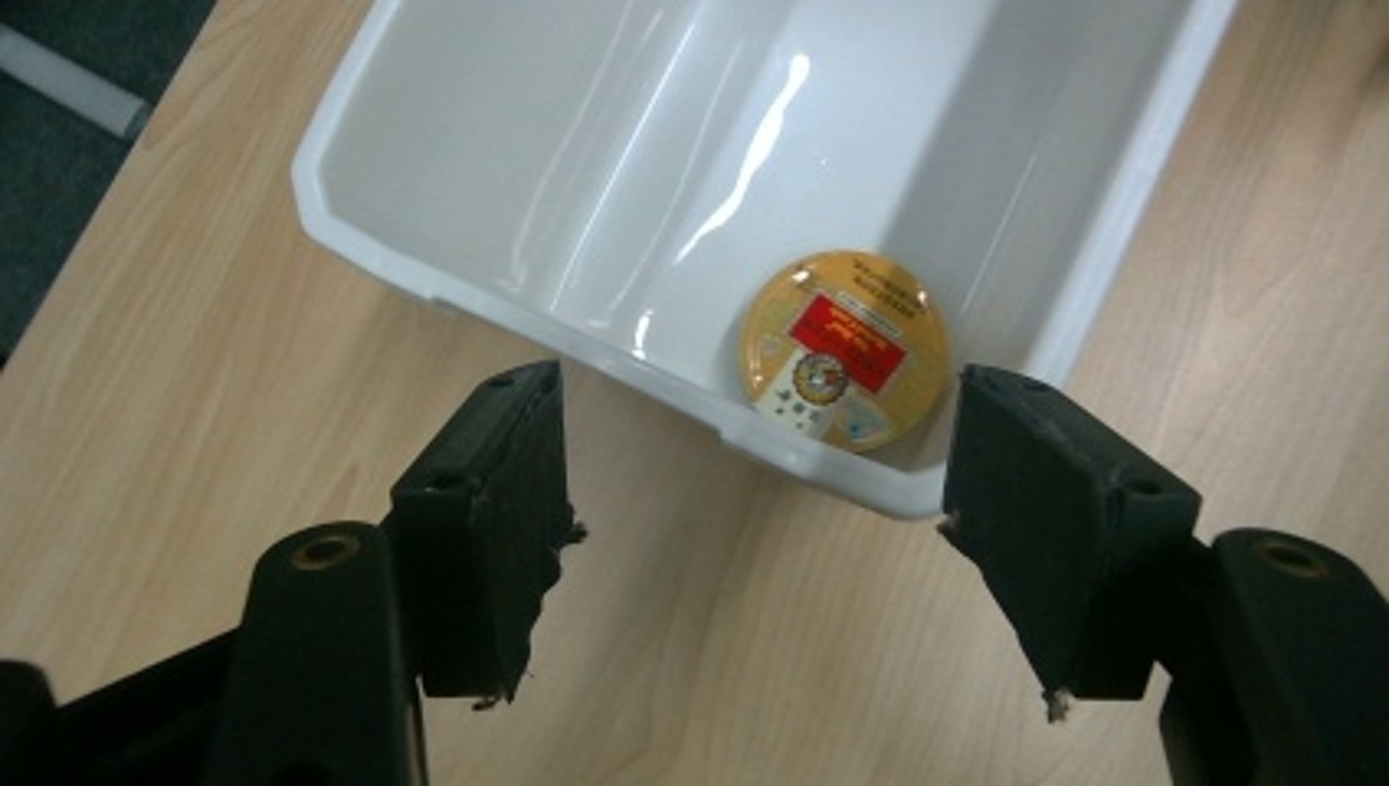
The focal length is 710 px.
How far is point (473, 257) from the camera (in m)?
0.250
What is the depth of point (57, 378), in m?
0.335
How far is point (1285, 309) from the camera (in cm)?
24.1
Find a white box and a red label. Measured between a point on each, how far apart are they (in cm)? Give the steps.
White box: pixel (574, 162), depth ≈ 28.6 cm
Red label: pixel (830, 332), depth ≈ 24.2 cm
Offset in the image plane ≈ 11.9 cm
Depth offset = 28.6 - 24.2 = 4.4 cm
Straight-line distance = √(offset in the image plane² + depth offset²) = √(11.9² + 4.4²) = 12.7 cm
